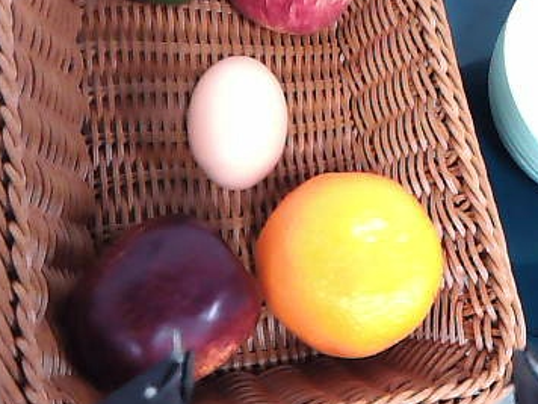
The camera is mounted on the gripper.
Suppose the basket near (89, 70) moved straight down the image without any sideways drift. Would it end up in the left half of the frame?
Answer: yes
If someone blew on the basket near (89, 70) from the side facing away from the middle of the photo, which way would it drift in the image, left or right?
Answer: right
If the photo were read like a map with north at the top, which of the dark red fruit near (170, 277) or the pale egg near (238, 118) would be further south?
Answer: the dark red fruit
